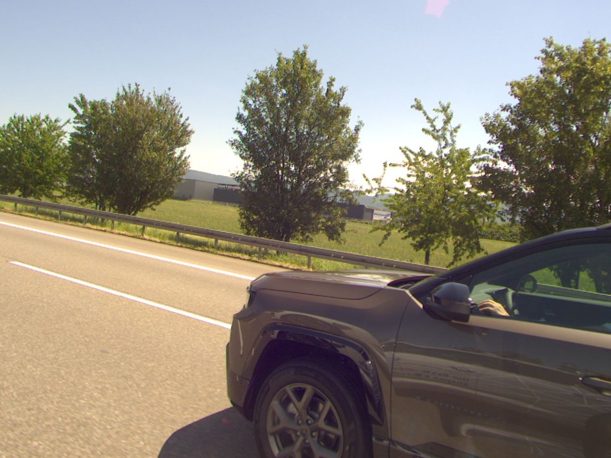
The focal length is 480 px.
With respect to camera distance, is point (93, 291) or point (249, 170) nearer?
point (93, 291)

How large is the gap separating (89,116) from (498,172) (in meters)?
22.2

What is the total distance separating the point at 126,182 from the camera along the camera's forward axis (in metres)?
26.2

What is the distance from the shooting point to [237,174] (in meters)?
20.7

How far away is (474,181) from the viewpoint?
16868 millimetres

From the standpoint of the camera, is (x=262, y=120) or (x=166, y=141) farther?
(x=166, y=141)

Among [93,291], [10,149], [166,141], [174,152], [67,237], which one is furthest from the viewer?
[10,149]

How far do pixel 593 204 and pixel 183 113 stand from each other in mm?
20694

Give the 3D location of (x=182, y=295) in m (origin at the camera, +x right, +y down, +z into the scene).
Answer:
(-2.03, 1.07, 8.13)

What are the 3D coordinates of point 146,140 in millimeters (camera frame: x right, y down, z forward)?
(-8087, -4376, 24947)

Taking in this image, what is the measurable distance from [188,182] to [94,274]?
18566mm

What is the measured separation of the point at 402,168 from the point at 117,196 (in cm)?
1614

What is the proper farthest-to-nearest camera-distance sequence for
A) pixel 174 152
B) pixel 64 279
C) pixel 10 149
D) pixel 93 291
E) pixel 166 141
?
pixel 10 149 > pixel 174 152 > pixel 166 141 > pixel 64 279 > pixel 93 291

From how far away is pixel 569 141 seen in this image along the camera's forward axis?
60.6ft

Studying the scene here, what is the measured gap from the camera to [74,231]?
60.4ft

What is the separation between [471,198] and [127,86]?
1792cm

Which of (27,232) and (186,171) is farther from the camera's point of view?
(186,171)

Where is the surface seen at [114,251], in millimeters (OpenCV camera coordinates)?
(-5284, 601, 13627)

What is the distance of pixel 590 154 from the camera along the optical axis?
54.7 feet

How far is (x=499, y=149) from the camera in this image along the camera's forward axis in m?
17.8

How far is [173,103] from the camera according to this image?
1090 inches

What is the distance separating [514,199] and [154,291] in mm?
12292

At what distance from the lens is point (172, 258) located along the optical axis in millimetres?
13768
